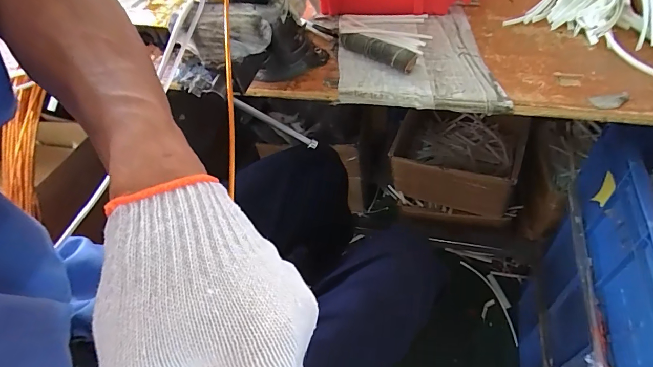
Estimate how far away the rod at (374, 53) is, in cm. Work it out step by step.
Edge pixels: (340, 34), (415, 65)
Real size ~ 10.9 cm
Size in the image = sqrt((415 - 340)**2 + (65 - 34)**2) = 81 px
Focal length ~ 370 px
Depth = focal length * real size / size in the image = 370 * 10.9 / 81 = 49.8 cm
